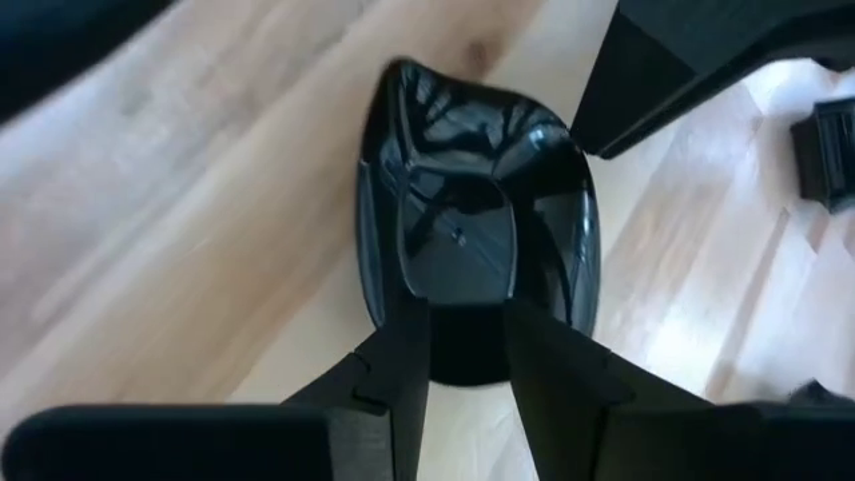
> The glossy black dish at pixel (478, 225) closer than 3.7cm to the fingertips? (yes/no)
yes
